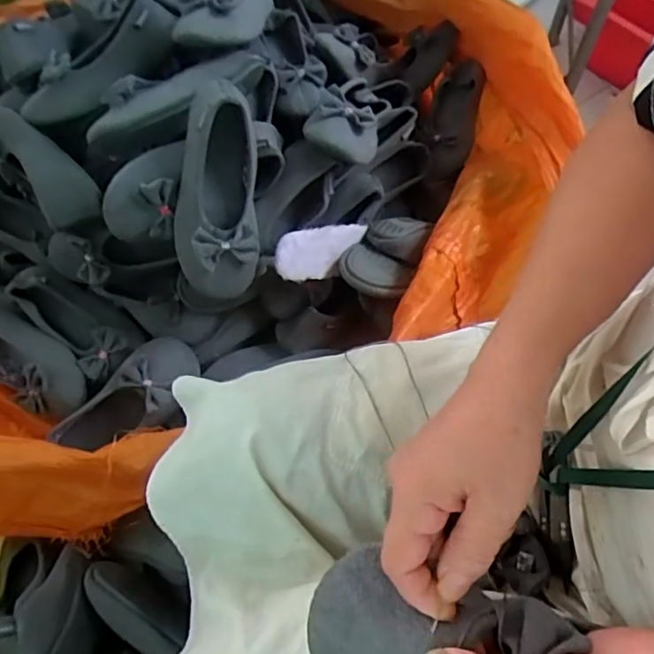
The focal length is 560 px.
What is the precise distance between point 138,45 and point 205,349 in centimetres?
44.4

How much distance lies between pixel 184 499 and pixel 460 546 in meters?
0.231

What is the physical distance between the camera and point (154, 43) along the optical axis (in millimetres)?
810

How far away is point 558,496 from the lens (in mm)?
374

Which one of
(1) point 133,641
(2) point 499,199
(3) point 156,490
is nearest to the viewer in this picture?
(3) point 156,490

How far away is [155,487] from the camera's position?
443 mm

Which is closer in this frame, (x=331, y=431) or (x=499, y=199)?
(x=331, y=431)

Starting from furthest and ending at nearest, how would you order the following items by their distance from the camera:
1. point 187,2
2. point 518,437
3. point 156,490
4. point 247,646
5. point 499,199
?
point 499,199
point 187,2
point 156,490
point 247,646
point 518,437

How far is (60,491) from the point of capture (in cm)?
66.2

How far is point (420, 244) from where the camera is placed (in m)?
0.808

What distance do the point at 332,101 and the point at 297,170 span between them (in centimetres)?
9.9

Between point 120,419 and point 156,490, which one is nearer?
point 156,490

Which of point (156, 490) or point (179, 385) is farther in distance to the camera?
point (179, 385)

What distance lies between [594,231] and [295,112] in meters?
0.594

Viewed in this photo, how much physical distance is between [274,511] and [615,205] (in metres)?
0.296

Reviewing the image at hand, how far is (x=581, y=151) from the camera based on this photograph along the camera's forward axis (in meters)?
0.341

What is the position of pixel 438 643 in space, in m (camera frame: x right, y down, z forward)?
(0.056, 0.159, 0.283)

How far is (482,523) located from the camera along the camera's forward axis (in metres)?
0.279

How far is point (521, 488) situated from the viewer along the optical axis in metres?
0.277

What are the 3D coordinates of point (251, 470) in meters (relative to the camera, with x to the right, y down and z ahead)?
(-0.053, 0.101, 0.396)

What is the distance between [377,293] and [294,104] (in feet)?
1.002

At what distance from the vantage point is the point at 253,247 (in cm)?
66.6

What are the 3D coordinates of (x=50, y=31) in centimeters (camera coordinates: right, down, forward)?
(-42.0, -45.0, 85.8)
